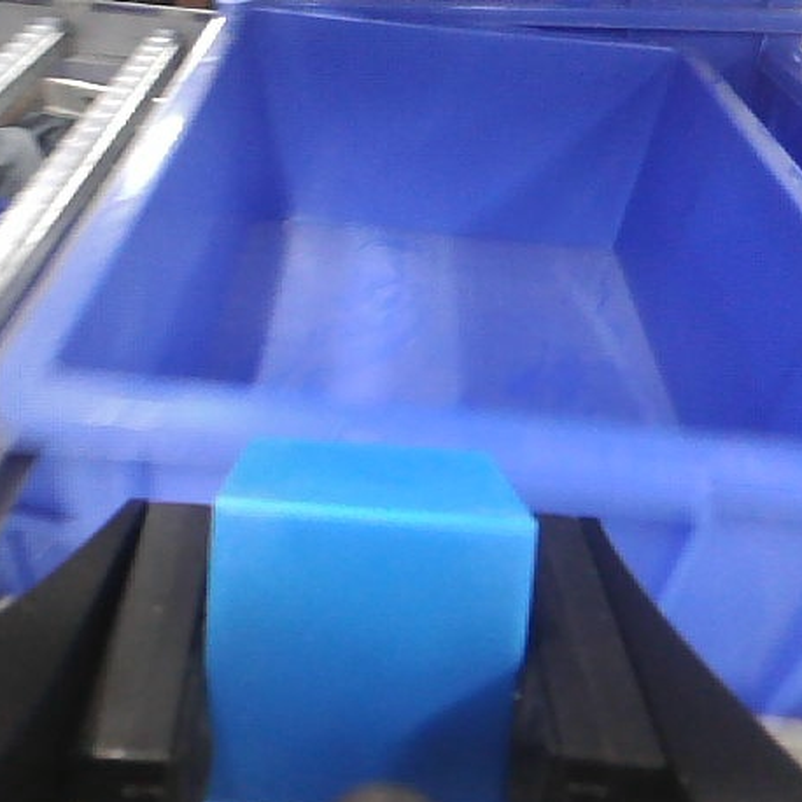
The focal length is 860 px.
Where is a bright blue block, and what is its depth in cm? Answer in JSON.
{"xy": [372, 568], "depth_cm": 9.0}
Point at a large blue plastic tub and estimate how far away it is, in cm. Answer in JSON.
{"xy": [540, 253], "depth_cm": 71.6}
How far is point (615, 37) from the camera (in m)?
0.663
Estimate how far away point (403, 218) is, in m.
0.726
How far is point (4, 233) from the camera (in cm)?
69.8
